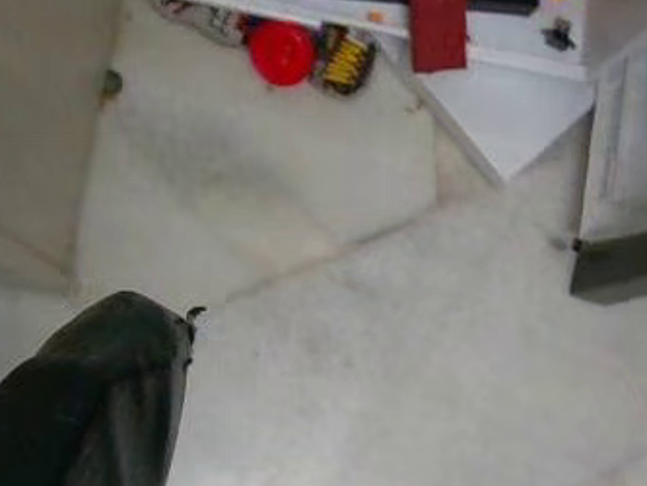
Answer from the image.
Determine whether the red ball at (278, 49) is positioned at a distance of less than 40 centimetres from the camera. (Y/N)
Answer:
N
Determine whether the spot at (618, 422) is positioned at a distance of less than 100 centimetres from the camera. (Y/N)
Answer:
Y
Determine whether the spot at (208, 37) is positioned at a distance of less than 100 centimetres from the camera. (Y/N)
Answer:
Y
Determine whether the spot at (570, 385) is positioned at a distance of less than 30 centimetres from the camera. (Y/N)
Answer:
N
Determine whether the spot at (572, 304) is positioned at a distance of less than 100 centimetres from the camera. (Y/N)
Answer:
Y
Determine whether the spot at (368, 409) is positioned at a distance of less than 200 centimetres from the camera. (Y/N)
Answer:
Y
